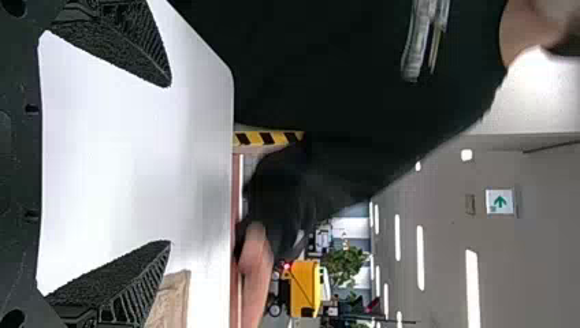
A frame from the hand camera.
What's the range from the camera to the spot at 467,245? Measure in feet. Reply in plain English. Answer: The depth of the spot at 467,245 is 12.8 ft.
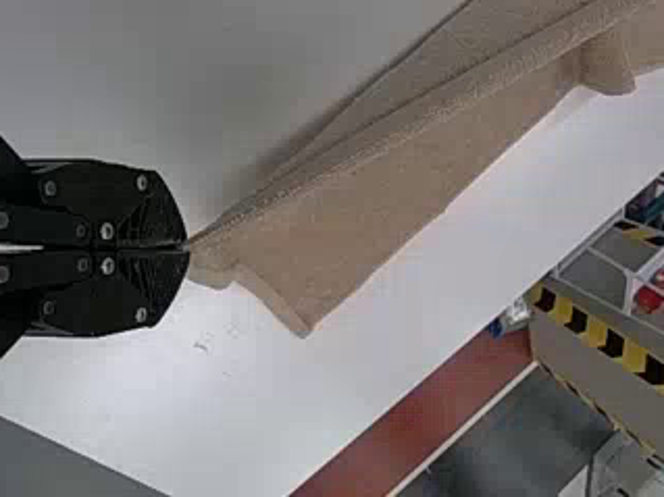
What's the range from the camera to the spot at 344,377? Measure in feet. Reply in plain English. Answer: The depth of the spot at 344,377 is 1.8 ft.
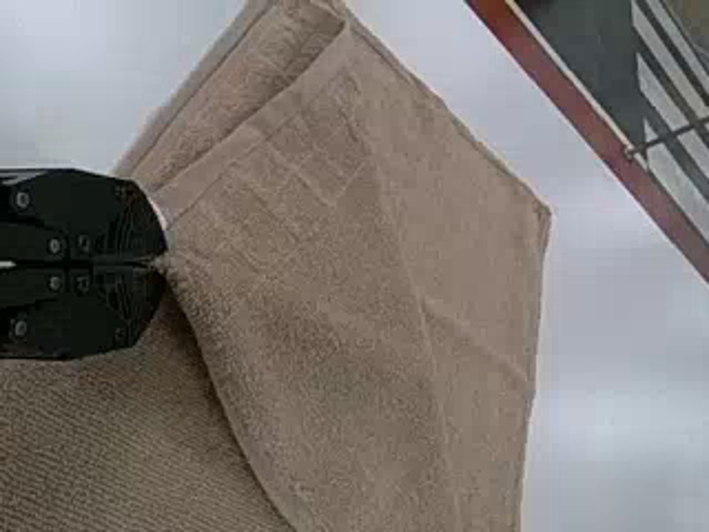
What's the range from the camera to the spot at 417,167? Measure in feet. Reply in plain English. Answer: The depth of the spot at 417,167 is 1.2 ft.
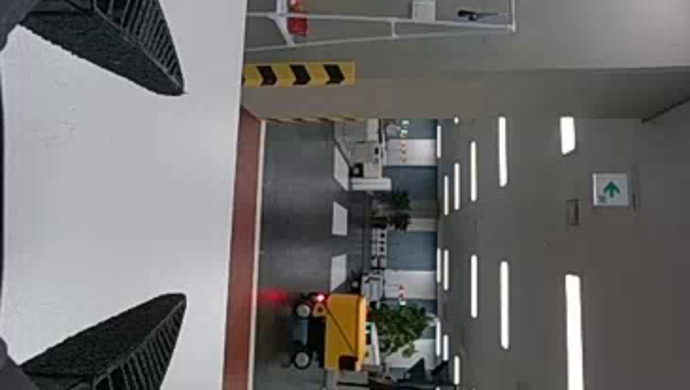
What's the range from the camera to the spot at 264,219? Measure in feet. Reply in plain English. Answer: The depth of the spot at 264,219 is 11.3 ft.
